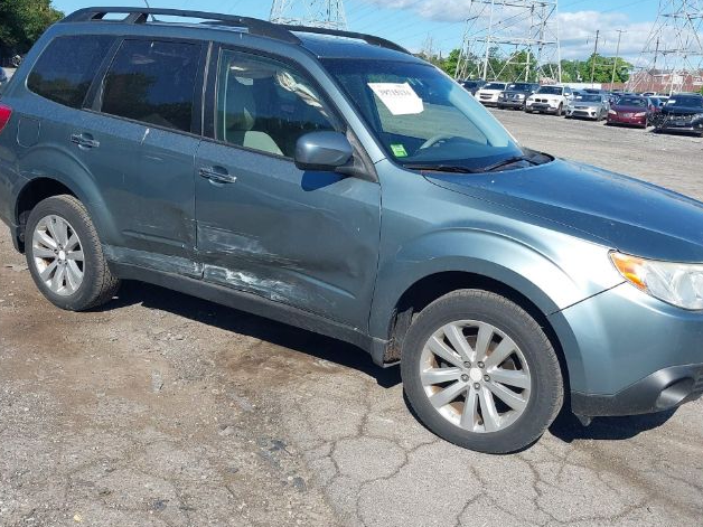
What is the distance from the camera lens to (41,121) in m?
5.24

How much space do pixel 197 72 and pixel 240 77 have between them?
1.00ft

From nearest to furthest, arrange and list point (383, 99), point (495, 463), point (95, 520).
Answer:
point (95, 520) → point (495, 463) → point (383, 99)

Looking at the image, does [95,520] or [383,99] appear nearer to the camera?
[95,520]

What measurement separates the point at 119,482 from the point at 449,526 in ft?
4.69

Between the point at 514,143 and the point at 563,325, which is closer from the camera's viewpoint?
the point at 563,325

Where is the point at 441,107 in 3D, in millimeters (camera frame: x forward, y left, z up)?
(4701, -549, 947)

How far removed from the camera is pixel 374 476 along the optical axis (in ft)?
11.6

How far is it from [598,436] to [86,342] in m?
3.12

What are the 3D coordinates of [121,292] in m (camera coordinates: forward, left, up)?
(5.89, 1.72, -0.22)

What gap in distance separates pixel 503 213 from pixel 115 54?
2875 millimetres

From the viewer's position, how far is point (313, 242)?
4.09 meters

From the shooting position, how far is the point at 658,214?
382 cm

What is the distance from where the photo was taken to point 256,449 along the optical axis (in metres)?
3.73

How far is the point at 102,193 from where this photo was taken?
195 inches

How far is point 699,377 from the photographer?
3431mm

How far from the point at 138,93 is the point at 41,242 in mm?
1300

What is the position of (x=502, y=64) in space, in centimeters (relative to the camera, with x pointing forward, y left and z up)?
(7504, -1468, 1941)

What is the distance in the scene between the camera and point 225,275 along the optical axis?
452 centimetres

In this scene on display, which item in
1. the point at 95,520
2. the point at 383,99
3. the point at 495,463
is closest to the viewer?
the point at 95,520

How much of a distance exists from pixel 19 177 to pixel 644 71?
74.4 meters

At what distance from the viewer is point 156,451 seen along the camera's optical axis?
368cm

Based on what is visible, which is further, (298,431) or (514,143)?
(514,143)
